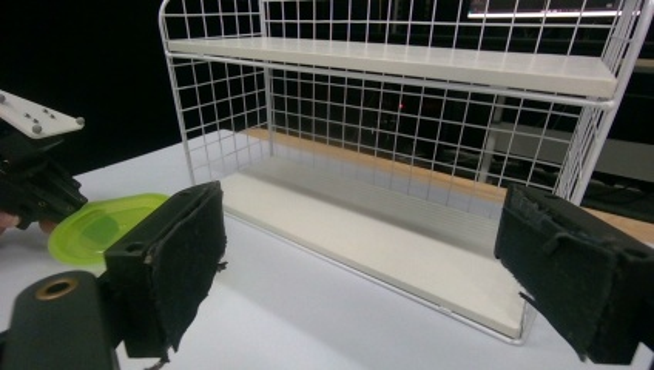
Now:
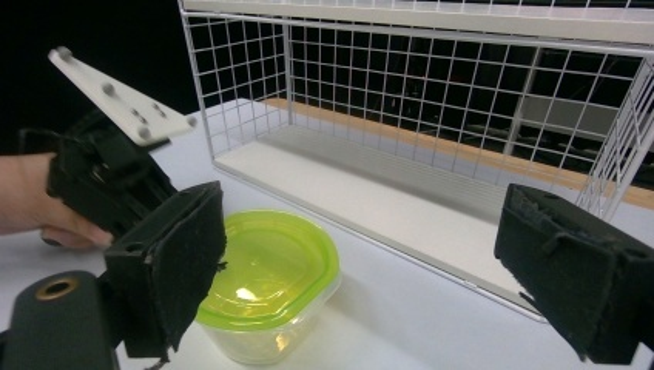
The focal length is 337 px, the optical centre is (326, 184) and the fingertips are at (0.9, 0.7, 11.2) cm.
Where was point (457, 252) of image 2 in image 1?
[433, 278]
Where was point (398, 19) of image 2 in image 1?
[370, 66]
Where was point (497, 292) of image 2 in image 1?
[471, 316]
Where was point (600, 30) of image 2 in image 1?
[544, 81]
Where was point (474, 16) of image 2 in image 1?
[436, 66]
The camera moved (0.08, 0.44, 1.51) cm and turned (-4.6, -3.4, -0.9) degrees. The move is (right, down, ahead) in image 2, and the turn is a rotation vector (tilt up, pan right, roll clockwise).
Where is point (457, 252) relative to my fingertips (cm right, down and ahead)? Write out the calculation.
Match in image 1: (433, 278)
Lens distortion: small
With the camera's turn undone = (433, 278) rotated by (4.6, 3.4, 0.9) degrees = (452, 253)
Disparity in x = 452 - 457 = -5 px, too small to triangulate
Depth ~ 29.0 cm
Right of the camera = (x - centre x) * depth / focal length = (457 - 326) * 29.0 / 337 = 11.3 cm
Down from the camera = (y - centre y) * depth / focal length = (252 - 184) * 29.0 / 337 = 5.9 cm
Offset = (right, down, depth) - fingertips = (11.3, 5.9, 29.0) - (0.9, 0.7, 11.2) = (10.4, 5.2, 17.8) cm
Between the fingers? no
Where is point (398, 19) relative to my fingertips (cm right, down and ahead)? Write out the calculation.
Match in image 1: (370, 66)
Lens distortion: small, but the parallax is too slight for a reliable depth
Depth ~ 22.8 cm
Right of the camera = (x - centre x) * depth / focal length = (398 - 326) * 22.8 / 337 = 4.9 cm
Down from the camera = (y - centre y) * depth / focal length = (19 - 184) * 22.8 / 337 = -11.2 cm
Offset = (right, down, depth) - fingertips = (4.9, -11.2, 22.8) - (0.9, 0.7, 11.2) = (4.0, -11.9, 11.6) cm
Between the fingers? no
